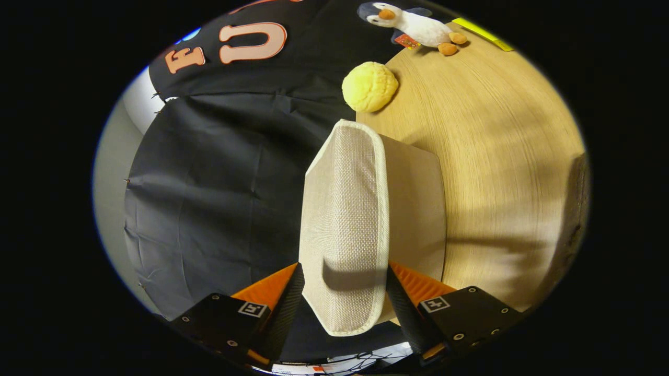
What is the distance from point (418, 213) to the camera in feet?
0.653

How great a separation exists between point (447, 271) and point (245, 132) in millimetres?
938

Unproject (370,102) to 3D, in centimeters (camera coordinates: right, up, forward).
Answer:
(7.7, 27.9, 38.3)

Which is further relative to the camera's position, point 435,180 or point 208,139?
point 208,139

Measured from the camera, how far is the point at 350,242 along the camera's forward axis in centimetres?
13.8

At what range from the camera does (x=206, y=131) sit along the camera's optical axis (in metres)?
0.634

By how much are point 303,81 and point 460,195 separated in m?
0.925

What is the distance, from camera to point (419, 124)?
30.2 cm

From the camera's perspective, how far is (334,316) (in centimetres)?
12.0

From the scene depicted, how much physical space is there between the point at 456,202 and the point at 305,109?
0.875m

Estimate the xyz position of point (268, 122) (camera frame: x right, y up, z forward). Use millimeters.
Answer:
(-373, 432, 763)

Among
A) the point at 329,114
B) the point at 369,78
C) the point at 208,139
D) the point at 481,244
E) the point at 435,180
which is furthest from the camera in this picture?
the point at 329,114

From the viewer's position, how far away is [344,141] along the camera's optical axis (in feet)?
0.539

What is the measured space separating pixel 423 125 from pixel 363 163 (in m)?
0.239

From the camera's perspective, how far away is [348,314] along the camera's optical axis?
0.118 meters

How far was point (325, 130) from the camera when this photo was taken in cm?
85.3

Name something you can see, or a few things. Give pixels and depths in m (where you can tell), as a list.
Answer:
- yellow round plush [368, 86]: 0.342 m
- wooden table [496, 147]
- yellow strip [483, 34]

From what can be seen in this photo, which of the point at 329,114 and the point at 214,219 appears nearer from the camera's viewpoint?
the point at 214,219
